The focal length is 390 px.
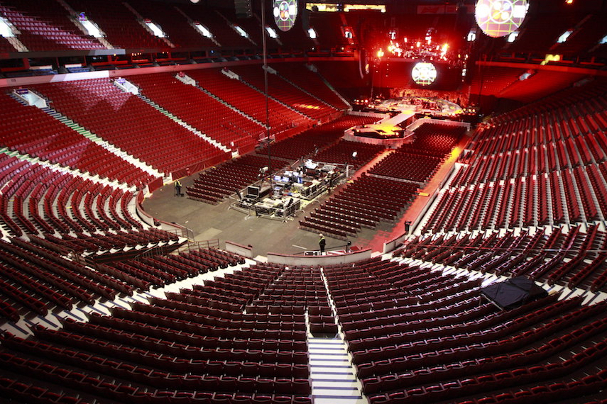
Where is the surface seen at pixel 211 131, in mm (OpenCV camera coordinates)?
(-6601, -5188, 28195)

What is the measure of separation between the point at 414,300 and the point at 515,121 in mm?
24908

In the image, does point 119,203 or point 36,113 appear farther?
point 36,113

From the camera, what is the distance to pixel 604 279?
978cm

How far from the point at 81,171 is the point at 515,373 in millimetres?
20845

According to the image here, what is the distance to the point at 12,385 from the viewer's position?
260 inches

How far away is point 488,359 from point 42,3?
111 feet

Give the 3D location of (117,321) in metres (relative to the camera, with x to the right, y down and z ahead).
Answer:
(-4.06, 2.60, 9.00)

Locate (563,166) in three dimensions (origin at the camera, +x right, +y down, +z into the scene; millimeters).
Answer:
(13416, -1820, 18882)

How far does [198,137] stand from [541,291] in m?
23.1

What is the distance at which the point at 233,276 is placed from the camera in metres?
12.8

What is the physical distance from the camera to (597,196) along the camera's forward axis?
15.3 meters

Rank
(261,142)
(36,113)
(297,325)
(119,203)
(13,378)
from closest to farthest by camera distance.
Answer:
(13,378) < (297,325) < (119,203) < (36,113) < (261,142)

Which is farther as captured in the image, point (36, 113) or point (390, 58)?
point (390, 58)

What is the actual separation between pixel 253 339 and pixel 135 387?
230 centimetres

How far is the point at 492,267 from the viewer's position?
12256 mm

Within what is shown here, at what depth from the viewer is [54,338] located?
830cm

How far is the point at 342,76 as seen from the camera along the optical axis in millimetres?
44850

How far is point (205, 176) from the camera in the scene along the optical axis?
23259 millimetres

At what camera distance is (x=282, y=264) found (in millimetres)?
15311

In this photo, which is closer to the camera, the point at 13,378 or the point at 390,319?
the point at 13,378

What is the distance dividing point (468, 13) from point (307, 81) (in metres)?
18.4

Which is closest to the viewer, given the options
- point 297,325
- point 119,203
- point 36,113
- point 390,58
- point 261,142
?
point 297,325
